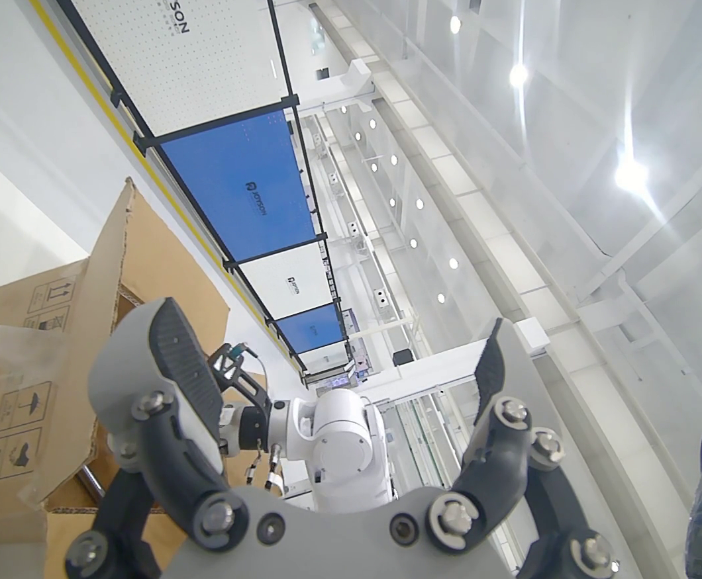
Q1. What's the distance to pixel x=605, y=264 from the camera position, in m?
A1. 3.94 metres

Q2. the camera and pixel x=24, y=54 less than 0.87 metres apart? True or false?
A2. False

Q3. Depth estimate for pixel x=325, y=178, please. I need it in m.
A3. 7.22 metres

Q4. Need depth of pixel x=634, y=542 from the camera. I need it in m.
A4. 3.65 metres

Q5. Pixel x=494, y=151 further away than pixel x=645, y=92? True or false?
A5. True

